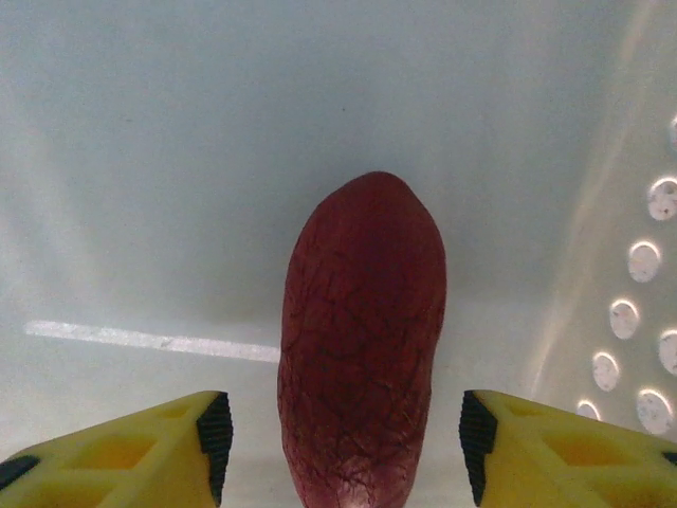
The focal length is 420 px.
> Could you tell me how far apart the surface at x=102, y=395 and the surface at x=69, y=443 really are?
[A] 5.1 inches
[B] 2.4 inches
[B]
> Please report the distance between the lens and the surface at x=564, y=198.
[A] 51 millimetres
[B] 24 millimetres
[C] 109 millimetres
[C]
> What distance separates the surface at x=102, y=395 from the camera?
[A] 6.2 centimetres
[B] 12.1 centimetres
[B]
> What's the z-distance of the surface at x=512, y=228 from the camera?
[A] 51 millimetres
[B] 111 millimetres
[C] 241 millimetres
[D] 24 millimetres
[B]
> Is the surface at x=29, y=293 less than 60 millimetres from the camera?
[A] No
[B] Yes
[A]
